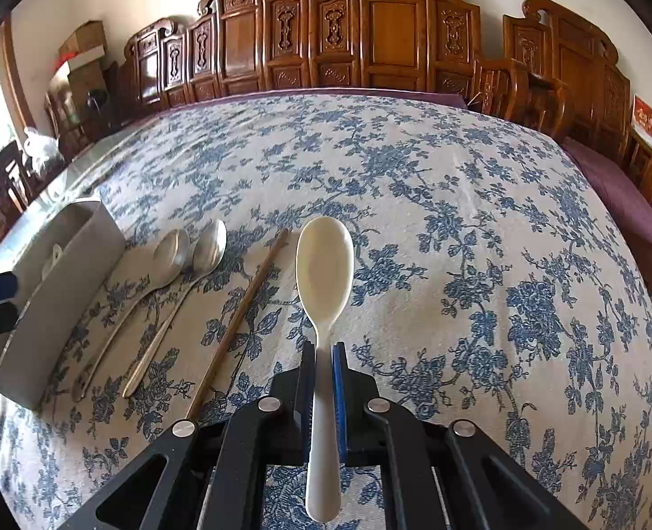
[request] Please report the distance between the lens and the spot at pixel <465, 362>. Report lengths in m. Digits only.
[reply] 0.131
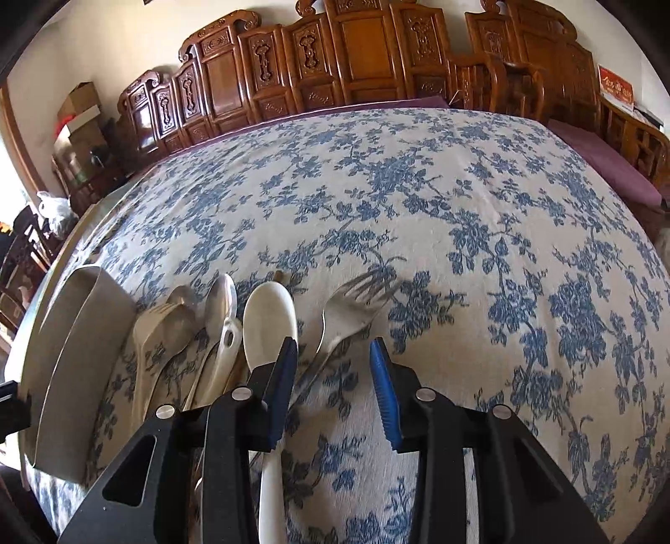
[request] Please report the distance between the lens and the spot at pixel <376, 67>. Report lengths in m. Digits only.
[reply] 0.775
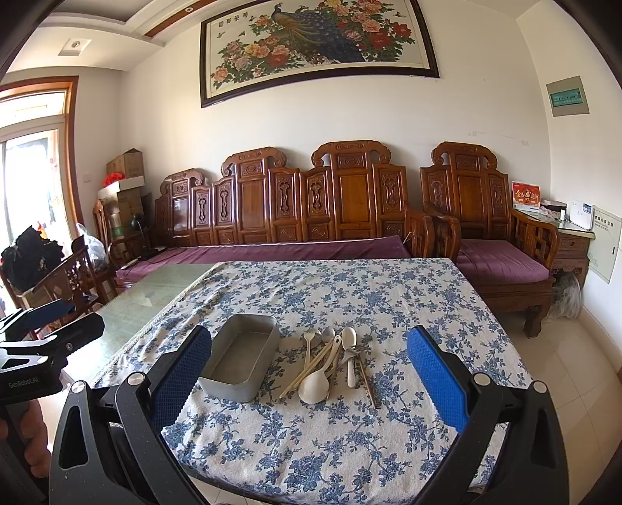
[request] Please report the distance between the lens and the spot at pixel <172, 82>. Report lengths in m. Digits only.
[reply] 1.463
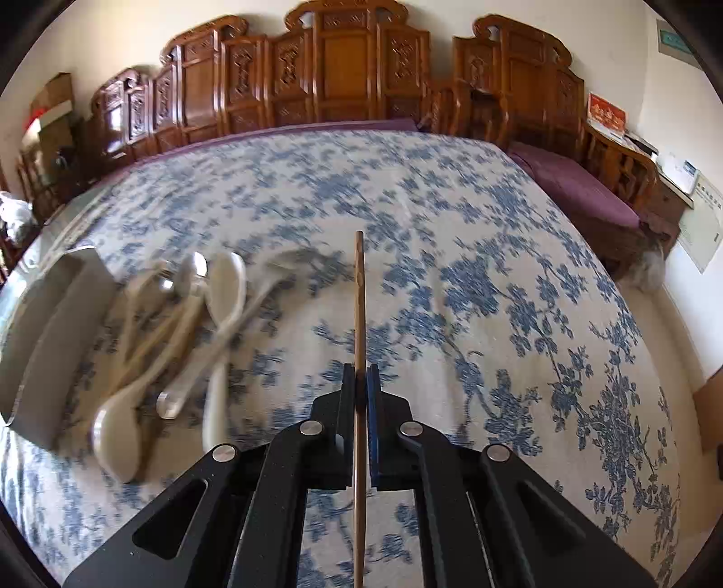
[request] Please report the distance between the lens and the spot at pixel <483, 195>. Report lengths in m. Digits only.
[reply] 0.319
